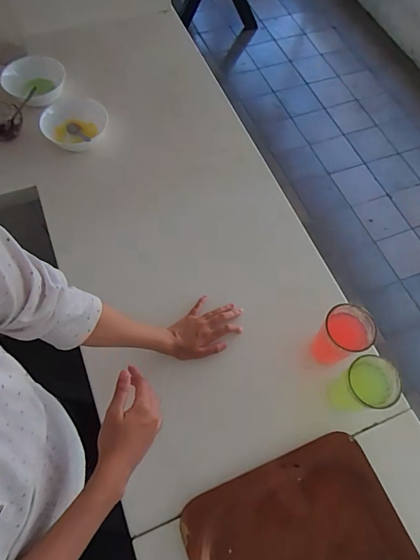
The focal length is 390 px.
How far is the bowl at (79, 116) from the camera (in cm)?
88.2
